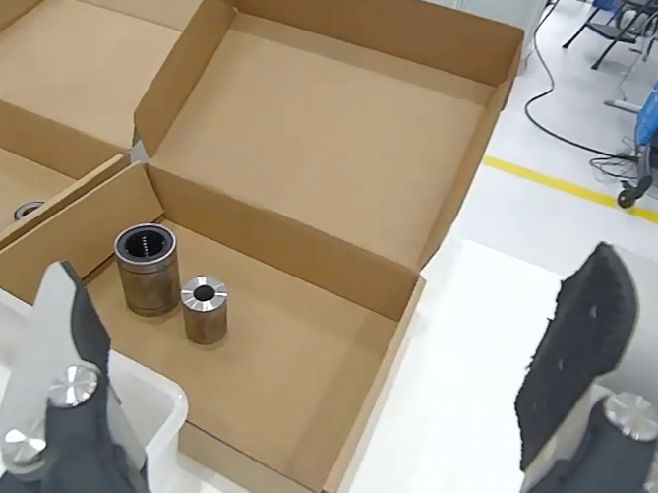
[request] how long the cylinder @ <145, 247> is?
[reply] approx. 82 mm
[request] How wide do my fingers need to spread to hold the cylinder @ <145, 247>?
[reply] approx. 46 mm
